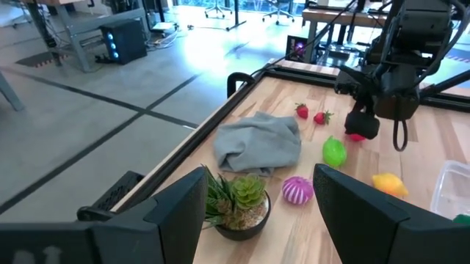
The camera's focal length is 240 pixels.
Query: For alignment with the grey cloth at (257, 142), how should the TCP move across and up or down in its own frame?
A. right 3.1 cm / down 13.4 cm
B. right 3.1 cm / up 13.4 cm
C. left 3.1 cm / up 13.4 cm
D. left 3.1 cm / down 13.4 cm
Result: A. right 3.1 cm / down 13.4 cm
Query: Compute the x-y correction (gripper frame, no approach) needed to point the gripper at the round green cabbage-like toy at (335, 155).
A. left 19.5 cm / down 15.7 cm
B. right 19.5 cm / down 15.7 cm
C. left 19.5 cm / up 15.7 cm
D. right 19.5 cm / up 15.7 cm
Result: B. right 19.5 cm / down 15.7 cm
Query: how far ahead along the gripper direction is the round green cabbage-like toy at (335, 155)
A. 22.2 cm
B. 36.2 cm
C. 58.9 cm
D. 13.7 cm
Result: B. 36.2 cm
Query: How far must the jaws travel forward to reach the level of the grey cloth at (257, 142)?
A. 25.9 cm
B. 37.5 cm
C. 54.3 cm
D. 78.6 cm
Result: B. 37.5 cm
